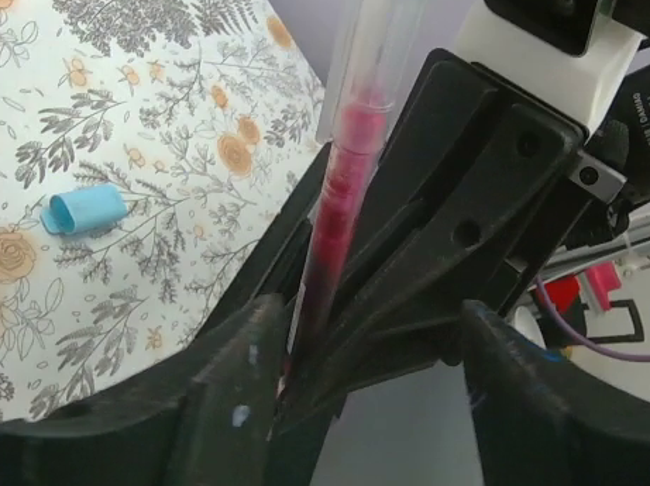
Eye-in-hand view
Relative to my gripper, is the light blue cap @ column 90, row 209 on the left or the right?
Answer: left
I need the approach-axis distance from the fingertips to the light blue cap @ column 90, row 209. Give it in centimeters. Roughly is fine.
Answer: about 14 cm
